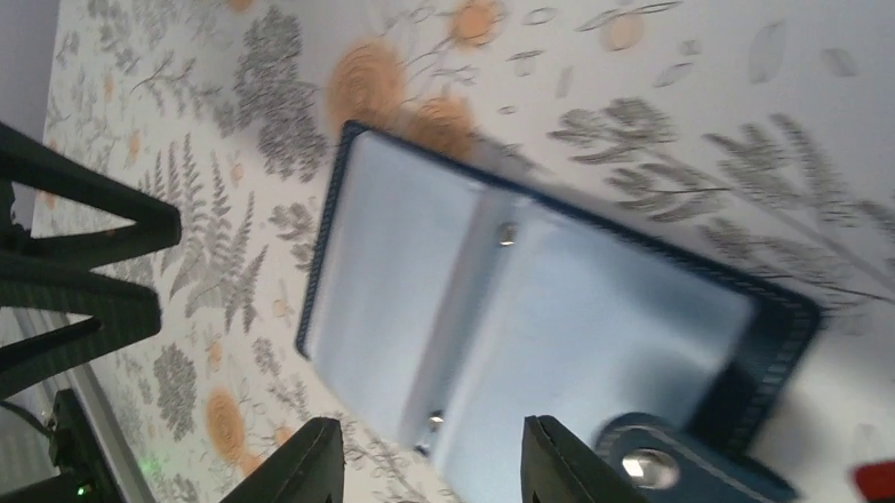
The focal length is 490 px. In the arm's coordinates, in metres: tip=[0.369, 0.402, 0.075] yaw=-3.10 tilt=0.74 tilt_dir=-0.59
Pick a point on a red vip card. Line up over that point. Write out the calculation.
Red vip card: pixel (881, 478)
Where the gripper would land: (551, 384)
Gap right in the image ≈ 0.069 m
Gap up in the image ≈ -0.012 m
Image right, in the arm's axes = (cos(yaw), sin(yaw)) = (cos(-3.10), sin(-3.10)) = (-0.999, -0.042)
Image up, in the arm's axes = (-sin(yaw), cos(yaw)) = (0.042, -0.999)
Move = gap right × image right + gap up × image up = 0.069 × (-0.999, -0.042) + (-0.012) × (0.042, -0.999) = (-0.069, 0.009) m
Goal = tip + move = (0.369, 0.402) + (-0.069, 0.009) = (0.300, 0.411) m
Distance to move = √((-0.069)² + 0.009²) = 0.070 m
Lined up already (within 0.02 m)? 0.070 ≥ 0.02, so no
